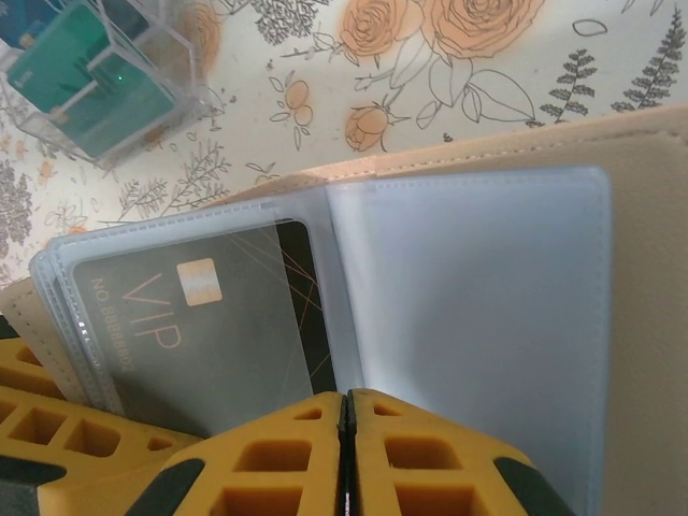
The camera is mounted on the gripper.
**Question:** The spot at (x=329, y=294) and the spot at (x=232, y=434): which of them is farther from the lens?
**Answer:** The spot at (x=329, y=294).

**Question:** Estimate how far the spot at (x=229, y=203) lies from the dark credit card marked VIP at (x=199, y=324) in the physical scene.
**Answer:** Approximately 3.1 cm.

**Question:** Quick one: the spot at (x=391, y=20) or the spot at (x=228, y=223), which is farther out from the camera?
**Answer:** The spot at (x=391, y=20).

